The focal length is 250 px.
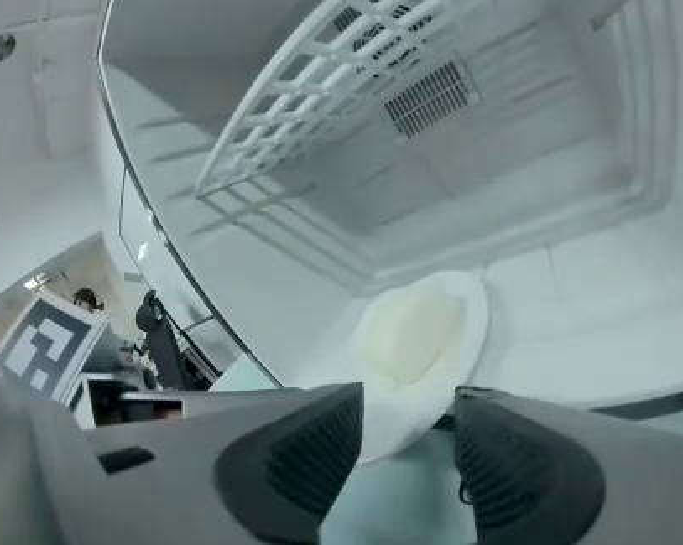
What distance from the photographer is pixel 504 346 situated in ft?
0.438

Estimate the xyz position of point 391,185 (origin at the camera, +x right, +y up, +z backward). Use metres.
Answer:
(0.058, 0.106, -0.291)

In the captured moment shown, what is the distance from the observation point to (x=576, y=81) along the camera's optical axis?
0.126 m

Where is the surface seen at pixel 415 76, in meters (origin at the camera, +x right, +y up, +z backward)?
(0.064, 0.200, -0.209)

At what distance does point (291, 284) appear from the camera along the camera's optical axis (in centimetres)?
28.1

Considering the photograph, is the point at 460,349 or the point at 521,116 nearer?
the point at 460,349

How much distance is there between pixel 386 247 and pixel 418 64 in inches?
8.80

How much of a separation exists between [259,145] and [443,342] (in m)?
0.213

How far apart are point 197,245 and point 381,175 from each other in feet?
0.693

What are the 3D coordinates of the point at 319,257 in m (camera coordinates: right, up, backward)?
(-0.027, 0.018, -0.313)

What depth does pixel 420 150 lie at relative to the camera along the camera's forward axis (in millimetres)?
250

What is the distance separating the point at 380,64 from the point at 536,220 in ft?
0.692

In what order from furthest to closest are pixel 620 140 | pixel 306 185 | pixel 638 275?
pixel 306 185 → pixel 620 140 → pixel 638 275

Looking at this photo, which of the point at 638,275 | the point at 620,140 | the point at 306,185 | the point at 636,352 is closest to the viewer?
the point at 636,352

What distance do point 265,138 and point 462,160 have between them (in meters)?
0.192

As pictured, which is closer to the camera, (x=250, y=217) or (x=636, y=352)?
(x=636, y=352)

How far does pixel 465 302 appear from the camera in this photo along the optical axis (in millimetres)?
165

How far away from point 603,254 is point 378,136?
0.842 feet

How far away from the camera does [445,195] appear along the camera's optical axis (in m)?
0.259

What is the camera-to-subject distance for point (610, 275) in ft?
0.366

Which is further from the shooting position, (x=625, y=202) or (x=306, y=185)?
(x=306, y=185)

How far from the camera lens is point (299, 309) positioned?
28.0 cm

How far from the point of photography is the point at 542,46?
12.9 cm
